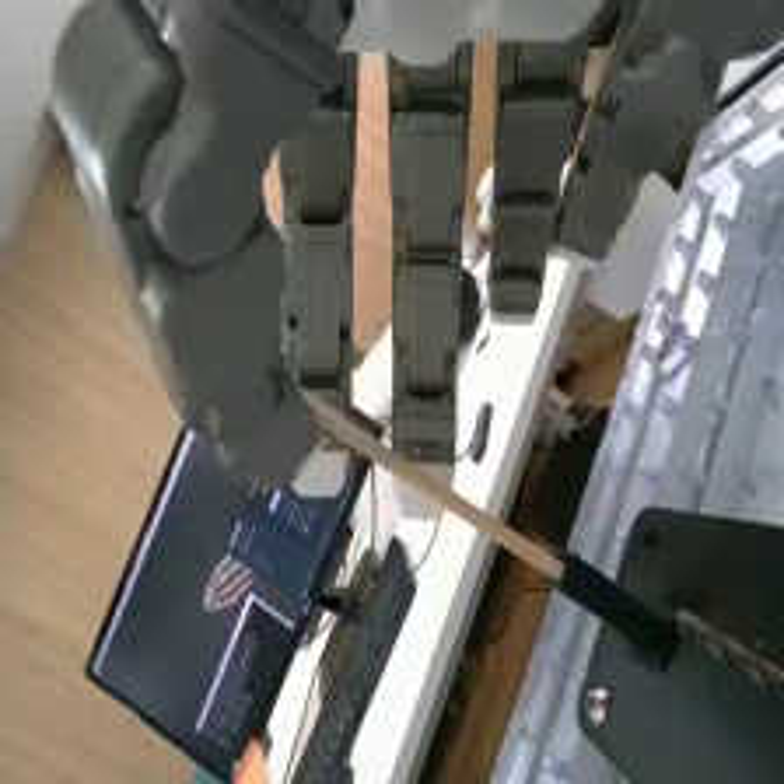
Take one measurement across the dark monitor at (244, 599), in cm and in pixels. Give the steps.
True span ~ 32.6 cm
Edges: (135, 555), (307, 625)
Span in pixels = sqrt((307 - 135)**2 + (625 - 555)**2) = 186 px
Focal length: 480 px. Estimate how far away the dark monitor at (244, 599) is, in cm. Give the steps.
Depth = focal length * true span / span in pixels = 480 * 32.6 / 186 = 84.1 cm
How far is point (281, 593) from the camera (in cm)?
85.6
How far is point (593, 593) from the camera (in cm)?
15.4
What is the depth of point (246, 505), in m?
0.866
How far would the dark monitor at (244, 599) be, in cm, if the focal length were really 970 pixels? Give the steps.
Depth = focal length * true span / span in pixels = 970 * 32.6 / 186 = 170.0 cm
